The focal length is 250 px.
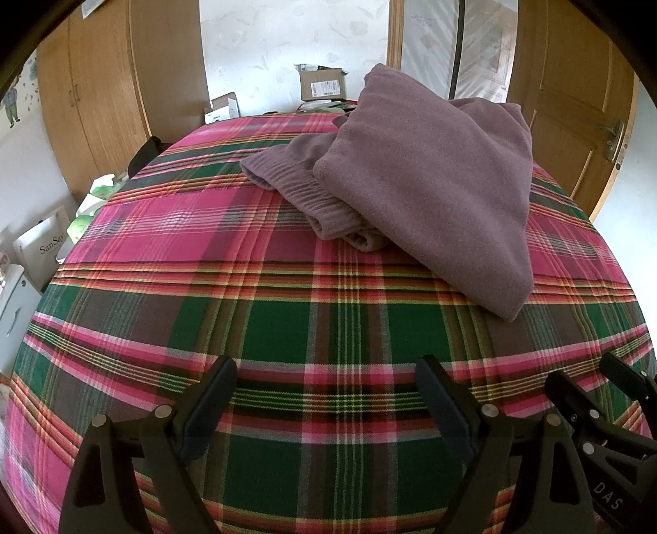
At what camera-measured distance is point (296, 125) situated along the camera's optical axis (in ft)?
1.33

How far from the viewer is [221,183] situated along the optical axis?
0.27 metres

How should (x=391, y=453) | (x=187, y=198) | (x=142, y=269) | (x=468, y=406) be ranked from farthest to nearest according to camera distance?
(x=187, y=198)
(x=142, y=269)
(x=391, y=453)
(x=468, y=406)

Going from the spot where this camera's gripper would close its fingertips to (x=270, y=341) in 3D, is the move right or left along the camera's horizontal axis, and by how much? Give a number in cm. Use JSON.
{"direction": "left", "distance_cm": 3.4}

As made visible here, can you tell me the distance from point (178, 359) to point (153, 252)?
0.13 meters

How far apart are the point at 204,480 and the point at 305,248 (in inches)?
7.07

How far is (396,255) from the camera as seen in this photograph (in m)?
0.19

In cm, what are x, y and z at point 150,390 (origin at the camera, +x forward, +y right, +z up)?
(12.6, -11.7, -6.8)

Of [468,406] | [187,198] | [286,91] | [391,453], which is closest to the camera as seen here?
[468,406]

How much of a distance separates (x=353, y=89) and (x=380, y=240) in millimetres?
1262

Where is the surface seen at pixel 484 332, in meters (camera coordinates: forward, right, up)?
(0.151, 0.112, -0.031)

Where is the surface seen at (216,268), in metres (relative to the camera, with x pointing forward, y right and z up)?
(0.189, -0.088, 0.016)

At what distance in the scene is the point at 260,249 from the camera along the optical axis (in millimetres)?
202

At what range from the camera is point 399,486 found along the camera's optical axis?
0.10 m

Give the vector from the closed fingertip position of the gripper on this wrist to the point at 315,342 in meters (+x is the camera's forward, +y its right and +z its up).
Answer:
(0.020, -0.006, 0.002)

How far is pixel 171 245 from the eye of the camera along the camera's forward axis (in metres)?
0.21

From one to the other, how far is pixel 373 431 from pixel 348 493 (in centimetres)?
3.8

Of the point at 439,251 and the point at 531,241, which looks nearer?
the point at 439,251

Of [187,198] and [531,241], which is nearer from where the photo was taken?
[531,241]

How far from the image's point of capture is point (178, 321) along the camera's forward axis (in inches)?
6.31

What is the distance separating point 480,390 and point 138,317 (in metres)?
0.25

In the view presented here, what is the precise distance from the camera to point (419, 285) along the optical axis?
176 mm

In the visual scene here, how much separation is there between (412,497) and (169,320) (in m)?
0.20

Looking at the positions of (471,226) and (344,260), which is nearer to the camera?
(471,226)

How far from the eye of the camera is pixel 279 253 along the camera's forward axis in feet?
0.65

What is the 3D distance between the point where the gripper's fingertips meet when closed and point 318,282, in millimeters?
62

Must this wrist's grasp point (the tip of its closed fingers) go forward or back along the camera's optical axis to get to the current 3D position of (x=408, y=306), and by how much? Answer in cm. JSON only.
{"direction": "forward", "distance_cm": 3.5}
